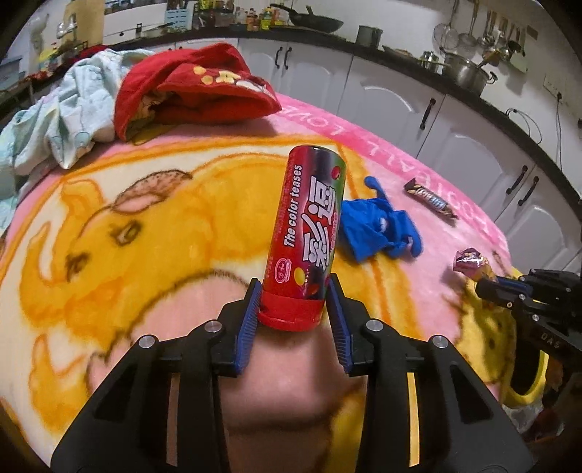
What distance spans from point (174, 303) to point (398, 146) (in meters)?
0.87

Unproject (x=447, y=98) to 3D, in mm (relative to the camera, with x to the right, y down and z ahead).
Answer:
(518, -439, 509)

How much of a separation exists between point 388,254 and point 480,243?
173mm

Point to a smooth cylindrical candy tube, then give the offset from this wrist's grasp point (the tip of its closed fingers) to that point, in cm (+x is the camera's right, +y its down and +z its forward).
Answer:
(309, 226), offset (0.9, -3.7, -2.9)

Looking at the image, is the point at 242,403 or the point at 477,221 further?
the point at 477,221

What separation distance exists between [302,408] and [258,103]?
295 mm

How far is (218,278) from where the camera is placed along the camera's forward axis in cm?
13.8

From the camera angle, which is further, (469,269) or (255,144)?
(255,144)

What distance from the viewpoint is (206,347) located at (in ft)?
0.22

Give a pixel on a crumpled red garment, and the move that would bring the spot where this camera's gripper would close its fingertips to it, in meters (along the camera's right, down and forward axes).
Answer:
[196, 91], offset (-0.110, -0.199, 0.079)

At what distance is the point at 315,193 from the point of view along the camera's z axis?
10.4 cm

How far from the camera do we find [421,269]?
17.2 cm

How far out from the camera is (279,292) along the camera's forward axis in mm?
99

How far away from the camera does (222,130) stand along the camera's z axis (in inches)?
10.65

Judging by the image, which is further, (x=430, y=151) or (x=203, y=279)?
(x=430, y=151)

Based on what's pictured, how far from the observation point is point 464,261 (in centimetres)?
14.8

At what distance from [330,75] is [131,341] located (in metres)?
1.04

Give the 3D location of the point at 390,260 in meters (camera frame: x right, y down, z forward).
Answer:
(0.083, 0.024, 0.173)

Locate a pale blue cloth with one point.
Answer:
[66, 109]

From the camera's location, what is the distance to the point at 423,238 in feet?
0.65
